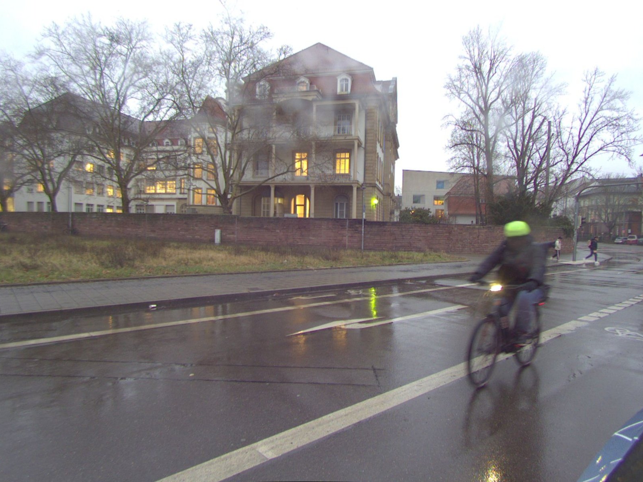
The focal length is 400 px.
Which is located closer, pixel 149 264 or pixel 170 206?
pixel 149 264

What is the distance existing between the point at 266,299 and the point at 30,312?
14.8 feet

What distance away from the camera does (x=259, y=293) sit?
9.90 meters

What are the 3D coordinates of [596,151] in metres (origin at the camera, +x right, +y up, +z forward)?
(22.46, 7.08, 33.39)

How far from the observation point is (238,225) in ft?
107

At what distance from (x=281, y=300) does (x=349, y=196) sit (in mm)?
35137

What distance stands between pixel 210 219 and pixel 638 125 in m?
33.5

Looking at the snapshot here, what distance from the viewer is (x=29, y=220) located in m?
41.9

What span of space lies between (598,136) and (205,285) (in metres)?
34.7

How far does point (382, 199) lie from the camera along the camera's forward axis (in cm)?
5238

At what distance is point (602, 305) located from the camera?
9.36 metres

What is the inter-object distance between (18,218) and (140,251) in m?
38.1

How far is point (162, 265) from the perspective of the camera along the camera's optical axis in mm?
12724

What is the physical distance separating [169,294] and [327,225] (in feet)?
74.1

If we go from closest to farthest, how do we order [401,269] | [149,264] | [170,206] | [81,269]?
[81,269] → [149,264] → [401,269] → [170,206]

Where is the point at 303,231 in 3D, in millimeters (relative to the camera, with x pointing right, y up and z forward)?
(-1441, 735, 31320)

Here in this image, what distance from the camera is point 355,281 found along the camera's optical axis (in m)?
12.4

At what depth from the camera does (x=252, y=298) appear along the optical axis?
9.65 m

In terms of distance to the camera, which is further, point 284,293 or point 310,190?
point 310,190

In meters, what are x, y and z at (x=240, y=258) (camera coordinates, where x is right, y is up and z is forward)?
(-3.11, -0.63, 15.21)

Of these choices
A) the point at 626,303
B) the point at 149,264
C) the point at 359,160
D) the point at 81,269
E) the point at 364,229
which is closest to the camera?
the point at 626,303

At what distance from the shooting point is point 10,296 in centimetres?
782
